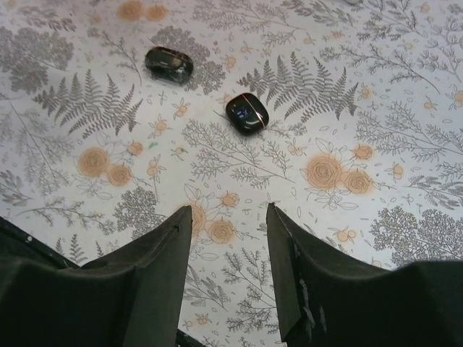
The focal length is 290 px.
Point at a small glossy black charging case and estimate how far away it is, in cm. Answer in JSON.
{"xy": [247, 112], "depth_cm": 34.2}
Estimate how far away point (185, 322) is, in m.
0.310
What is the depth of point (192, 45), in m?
0.399
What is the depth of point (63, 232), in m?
0.343
